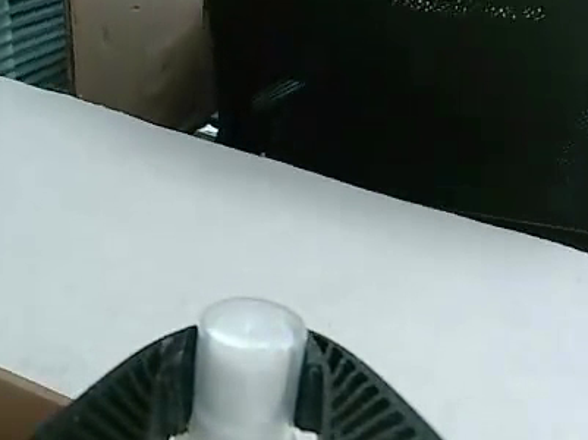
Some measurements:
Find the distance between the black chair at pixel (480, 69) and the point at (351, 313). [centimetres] Just about 23 cm.
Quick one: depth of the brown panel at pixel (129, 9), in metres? I'd say 1.18 m.
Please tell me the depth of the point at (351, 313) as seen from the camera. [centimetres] 35 cm from the camera.
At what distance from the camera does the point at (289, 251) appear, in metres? The depth is 0.39 m.
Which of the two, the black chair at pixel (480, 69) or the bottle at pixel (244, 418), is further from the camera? The black chair is the farther one.
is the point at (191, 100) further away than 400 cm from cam No
